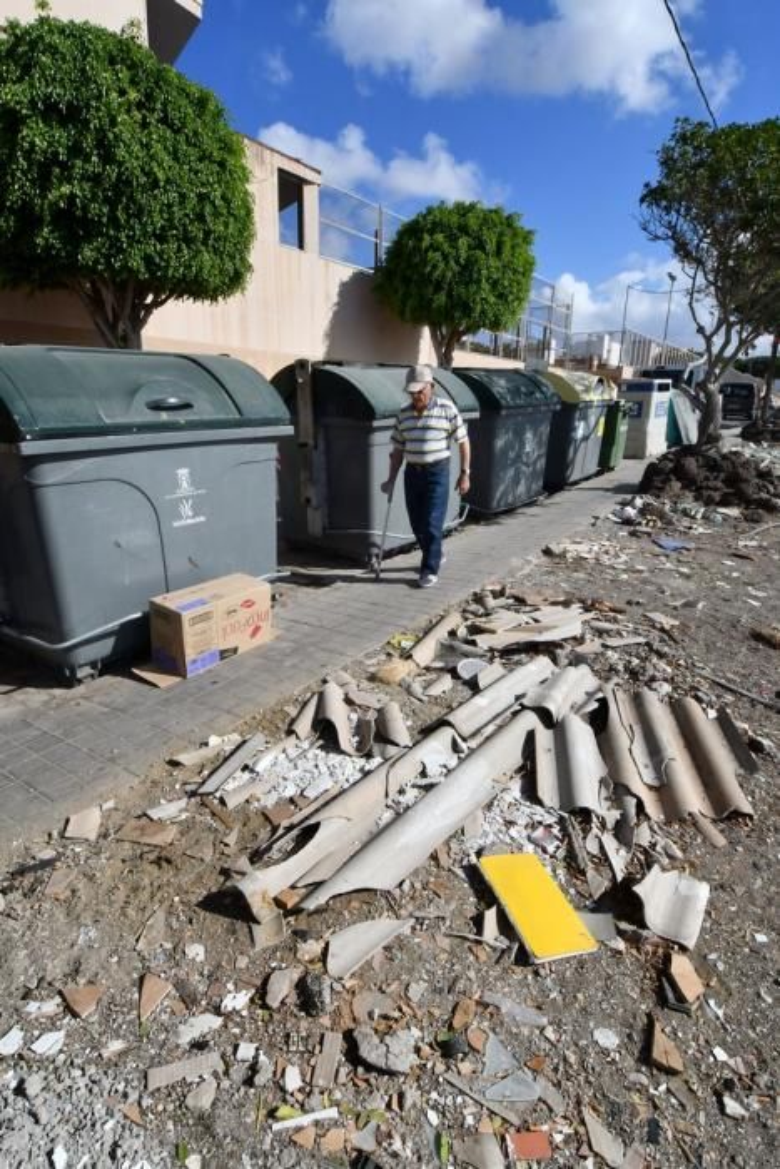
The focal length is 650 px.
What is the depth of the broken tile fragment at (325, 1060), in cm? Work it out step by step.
Edge pixels: (335, 1031), (320, 1089)
Real size ≈ 16.4 cm
Apparent size = √((335 - 320)² + (1089 - 1031)²) = 60 px
Distance from the camera = focal length × real size / apparent size = 650 × 16.4 / 60 = 177.7 cm
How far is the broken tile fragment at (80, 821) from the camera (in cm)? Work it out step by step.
Edge pixels: (65, 823), (101, 823)
Real size ≈ 14.4 cm
Apparent size = 101 - 65 = 36 px
Distance from the camera = focal length × real size / apparent size = 650 × 14.4 / 36 = 260.0 cm
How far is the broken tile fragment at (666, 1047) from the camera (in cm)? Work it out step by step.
Edge pixels: (651, 1025), (684, 1070)
Real size ≈ 15.7 cm
Apparent size = √((684 - 651)² + (1070 - 1025)²) = 56 px
Distance from the camera = focal length × real size / apparent size = 650 × 15.7 / 56 = 182.2 cm
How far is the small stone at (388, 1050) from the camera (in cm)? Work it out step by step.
Edge pixels: (355, 1050), (415, 1050)
Real size ≈ 16.5 cm
Apparent size = 415 - 355 = 60 px
Distance from the camera = focal length × real size / apparent size = 650 × 16.5 / 60 = 178.8 cm
